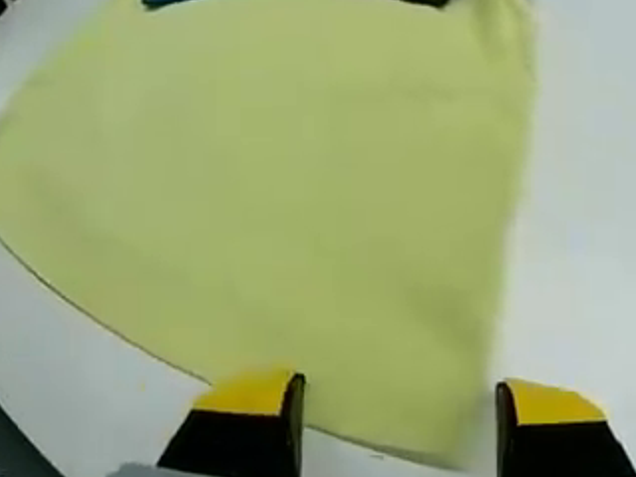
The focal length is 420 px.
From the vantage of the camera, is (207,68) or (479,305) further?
(207,68)

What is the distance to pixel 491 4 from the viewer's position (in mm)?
186

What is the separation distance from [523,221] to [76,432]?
19.9cm

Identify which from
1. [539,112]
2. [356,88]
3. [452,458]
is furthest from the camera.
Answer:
[356,88]

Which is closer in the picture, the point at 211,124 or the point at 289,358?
the point at 289,358

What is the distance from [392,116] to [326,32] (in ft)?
0.247

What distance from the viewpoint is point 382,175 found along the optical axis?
0.161 metres

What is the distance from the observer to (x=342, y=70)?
192 mm

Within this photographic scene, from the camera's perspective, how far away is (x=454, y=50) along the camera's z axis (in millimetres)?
183

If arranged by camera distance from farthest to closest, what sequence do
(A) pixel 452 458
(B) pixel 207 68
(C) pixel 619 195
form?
(B) pixel 207 68 > (C) pixel 619 195 > (A) pixel 452 458

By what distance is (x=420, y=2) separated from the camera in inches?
8.13

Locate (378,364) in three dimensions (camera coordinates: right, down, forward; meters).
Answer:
(0.018, 0.041, 0.130)

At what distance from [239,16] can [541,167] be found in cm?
20.2

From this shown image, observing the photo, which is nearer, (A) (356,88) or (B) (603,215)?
(B) (603,215)

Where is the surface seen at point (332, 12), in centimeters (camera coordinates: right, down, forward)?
(0.5, -12.9, 21.7)

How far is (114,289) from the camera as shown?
16.7 centimetres

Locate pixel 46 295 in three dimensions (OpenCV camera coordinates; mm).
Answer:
(-137, 32, 177)

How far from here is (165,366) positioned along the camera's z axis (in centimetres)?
14.7

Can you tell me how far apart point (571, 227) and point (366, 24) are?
0.151m

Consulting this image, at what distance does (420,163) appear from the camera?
159 mm

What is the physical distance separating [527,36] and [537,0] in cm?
4.5

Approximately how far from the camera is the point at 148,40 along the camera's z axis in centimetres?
25.1

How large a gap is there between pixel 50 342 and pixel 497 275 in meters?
0.194
